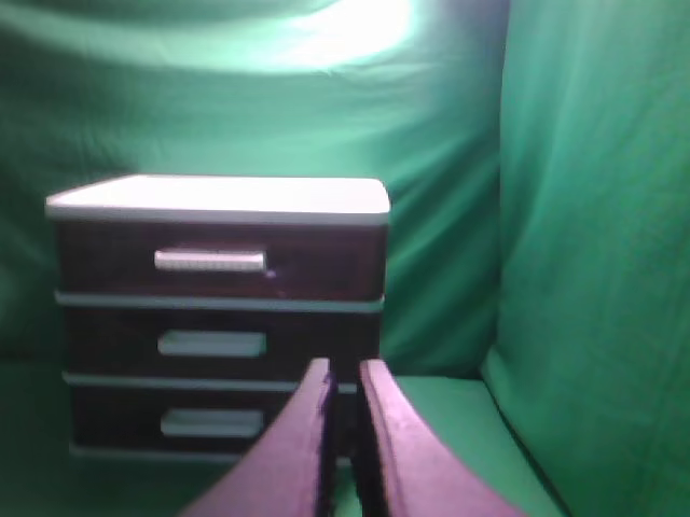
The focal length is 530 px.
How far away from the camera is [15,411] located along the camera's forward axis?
646 mm

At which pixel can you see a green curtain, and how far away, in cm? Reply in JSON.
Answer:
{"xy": [582, 214], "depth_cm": 47.9}

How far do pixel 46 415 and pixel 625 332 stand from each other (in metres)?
0.635

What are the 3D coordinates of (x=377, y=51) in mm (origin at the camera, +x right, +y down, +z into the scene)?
(37, -227, 640)

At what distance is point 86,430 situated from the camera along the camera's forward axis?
563 millimetres

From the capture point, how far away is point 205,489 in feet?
1.713

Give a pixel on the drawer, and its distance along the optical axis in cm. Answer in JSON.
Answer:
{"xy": [314, 263], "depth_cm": 50.0}

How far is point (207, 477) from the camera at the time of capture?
538mm

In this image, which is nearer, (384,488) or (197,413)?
(384,488)

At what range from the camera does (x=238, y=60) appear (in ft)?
2.135

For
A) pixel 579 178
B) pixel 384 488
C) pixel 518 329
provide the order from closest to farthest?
pixel 384 488, pixel 579 178, pixel 518 329

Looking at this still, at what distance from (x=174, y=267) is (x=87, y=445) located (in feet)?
0.780

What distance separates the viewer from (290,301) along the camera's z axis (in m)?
0.512

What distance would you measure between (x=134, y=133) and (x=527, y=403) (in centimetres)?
58.1

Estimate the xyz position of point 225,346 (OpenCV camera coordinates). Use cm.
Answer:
(-11.4, 10.1, 49.8)

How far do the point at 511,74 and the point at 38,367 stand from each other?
740 mm

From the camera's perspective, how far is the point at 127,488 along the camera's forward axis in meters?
0.522

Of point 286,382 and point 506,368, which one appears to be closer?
point 286,382

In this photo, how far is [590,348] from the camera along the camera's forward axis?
47.4cm
